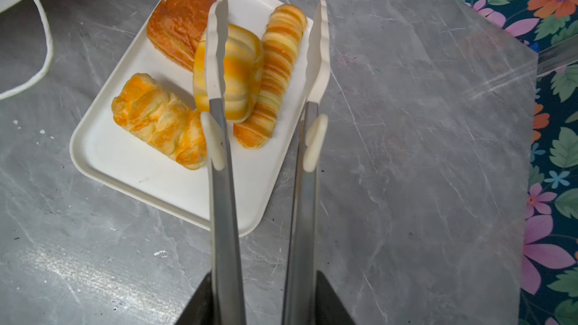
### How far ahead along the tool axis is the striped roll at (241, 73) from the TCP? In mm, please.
Measured along the approach axis, the fingertips are short of the striped roll at (241, 73) by 177 mm.

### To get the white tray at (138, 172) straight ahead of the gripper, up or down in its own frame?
To aim directly at the white tray at (138, 172), the end effector must shift, in its own frame, down.

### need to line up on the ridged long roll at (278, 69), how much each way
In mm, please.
To center the ridged long roll at (278, 69) on the tool axis, the gripper moves 23 mm right and 42 mm up.

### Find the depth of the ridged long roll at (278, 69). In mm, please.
From the lens, the ridged long roll at (278, 69) is about 291 mm away.

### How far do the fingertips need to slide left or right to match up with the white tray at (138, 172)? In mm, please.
Laterally, the white tray at (138, 172) lies away from the gripper tips by 137 mm left.

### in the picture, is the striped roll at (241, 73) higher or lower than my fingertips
The striped roll at (241, 73) is higher in the picture.

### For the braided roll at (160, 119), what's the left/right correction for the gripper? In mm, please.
The lateral shift required before the jaws line up with the braided roll at (160, 119) is 100 mm left.

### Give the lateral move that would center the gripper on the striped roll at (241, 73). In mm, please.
Centering the tool tip on the striped roll at (241, 73) calls for a sideways translation of 18 mm left.

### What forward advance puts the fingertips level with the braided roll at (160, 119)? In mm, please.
Along the tool axis, the braided roll at (160, 119) sits beyond the tool tip by 160 mm.

